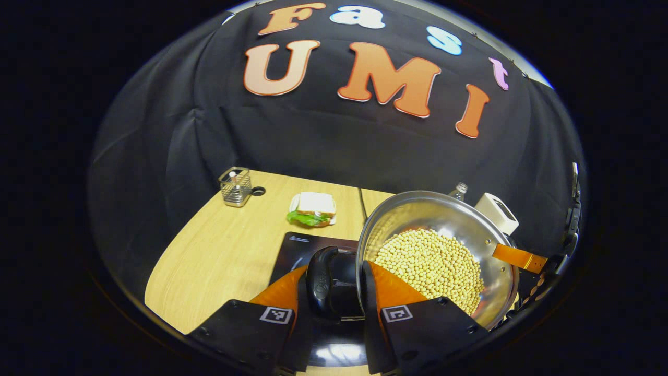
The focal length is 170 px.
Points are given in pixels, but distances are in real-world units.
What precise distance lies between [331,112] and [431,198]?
0.515m

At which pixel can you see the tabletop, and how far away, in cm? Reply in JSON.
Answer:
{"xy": [218, 255], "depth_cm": 30.1}

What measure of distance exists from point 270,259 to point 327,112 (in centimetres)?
57.3

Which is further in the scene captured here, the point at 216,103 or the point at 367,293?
the point at 216,103

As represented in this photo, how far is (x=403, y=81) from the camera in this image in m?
0.456

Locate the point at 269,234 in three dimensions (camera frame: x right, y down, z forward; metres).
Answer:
(-0.166, 0.133, 0.398)

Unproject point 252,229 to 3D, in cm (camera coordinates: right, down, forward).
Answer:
(-21.6, 12.1, 40.0)

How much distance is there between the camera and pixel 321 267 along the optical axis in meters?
0.109

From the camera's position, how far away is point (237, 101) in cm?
54.7

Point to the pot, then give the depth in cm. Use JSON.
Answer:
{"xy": [443, 250], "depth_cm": 19.0}

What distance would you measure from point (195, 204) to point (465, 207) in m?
1.022

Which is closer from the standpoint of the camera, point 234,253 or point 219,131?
point 234,253

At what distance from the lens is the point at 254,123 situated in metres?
0.607

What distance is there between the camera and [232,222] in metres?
0.405

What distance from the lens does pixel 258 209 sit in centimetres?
46.9

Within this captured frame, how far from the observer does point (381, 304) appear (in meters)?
0.069

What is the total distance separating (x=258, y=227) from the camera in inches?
16.19

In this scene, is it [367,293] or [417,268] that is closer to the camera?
[367,293]

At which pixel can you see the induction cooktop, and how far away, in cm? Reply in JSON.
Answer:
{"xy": [300, 250], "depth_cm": 34.0}

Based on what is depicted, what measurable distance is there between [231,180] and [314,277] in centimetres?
42.8
